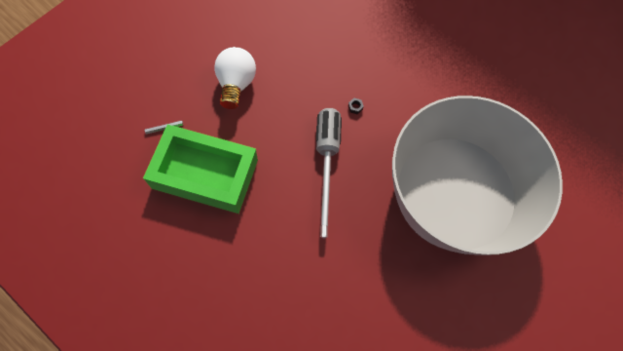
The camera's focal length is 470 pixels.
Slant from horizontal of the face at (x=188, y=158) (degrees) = 0 deg
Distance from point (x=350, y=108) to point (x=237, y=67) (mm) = 112 millimeters
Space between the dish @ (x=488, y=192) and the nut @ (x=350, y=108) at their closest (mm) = 59 millimeters
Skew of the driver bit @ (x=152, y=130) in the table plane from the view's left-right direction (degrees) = 17 deg
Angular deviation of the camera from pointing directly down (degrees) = 22 deg
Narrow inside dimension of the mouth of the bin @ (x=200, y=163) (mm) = 35 millimeters
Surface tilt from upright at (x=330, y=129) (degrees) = 83 deg
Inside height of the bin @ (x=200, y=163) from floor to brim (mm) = 16 millimeters
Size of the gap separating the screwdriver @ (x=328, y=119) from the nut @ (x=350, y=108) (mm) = 14 millimeters
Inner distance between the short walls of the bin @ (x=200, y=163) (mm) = 63 millimeters
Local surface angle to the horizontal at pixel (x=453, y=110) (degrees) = 77 deg
